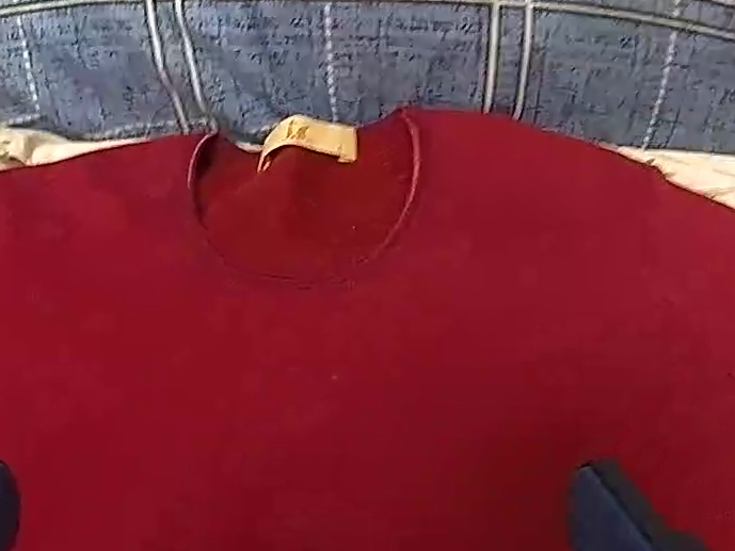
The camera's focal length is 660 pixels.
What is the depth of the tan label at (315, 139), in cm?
29.2
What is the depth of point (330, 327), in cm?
21.0
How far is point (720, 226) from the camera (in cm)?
22.7
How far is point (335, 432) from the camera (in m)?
0.183
